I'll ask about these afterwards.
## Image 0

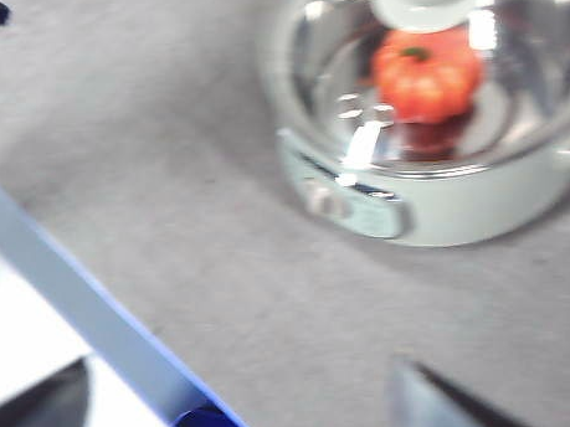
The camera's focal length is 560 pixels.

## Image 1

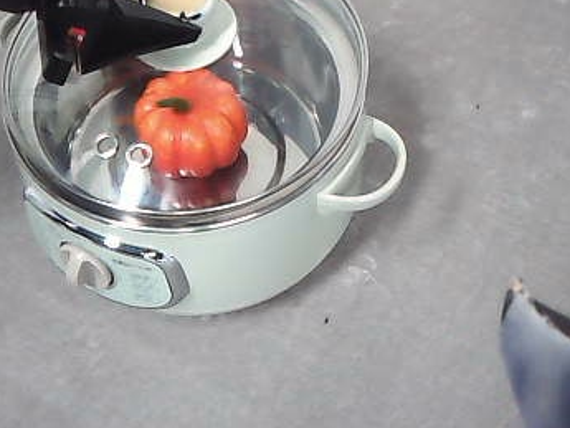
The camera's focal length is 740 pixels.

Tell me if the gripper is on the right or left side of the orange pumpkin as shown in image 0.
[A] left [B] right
A

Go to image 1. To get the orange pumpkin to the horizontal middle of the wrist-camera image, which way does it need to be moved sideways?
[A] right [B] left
A

